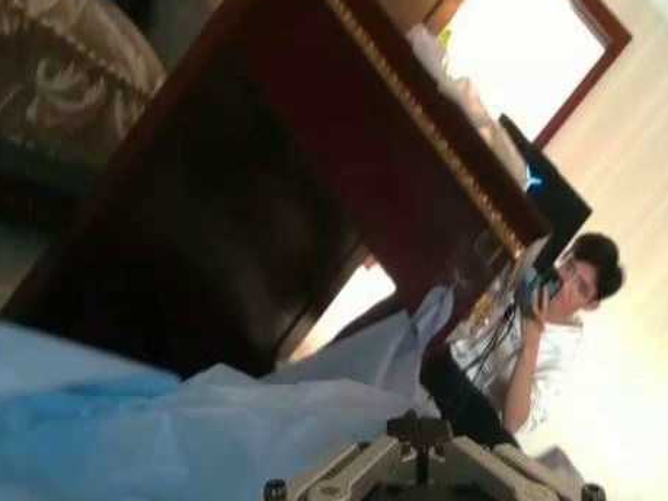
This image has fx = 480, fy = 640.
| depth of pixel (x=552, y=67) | 2.7 metres |
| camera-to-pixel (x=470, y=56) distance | 2.9 metres |
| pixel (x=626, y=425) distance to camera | 2.5 metres |
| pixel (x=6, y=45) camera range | 0.8 metres |
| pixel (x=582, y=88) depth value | 2.7 metres |
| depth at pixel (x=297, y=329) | 1.5 metres |
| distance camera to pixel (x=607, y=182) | 2.6 metres |
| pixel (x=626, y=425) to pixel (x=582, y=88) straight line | 1.5 metres |
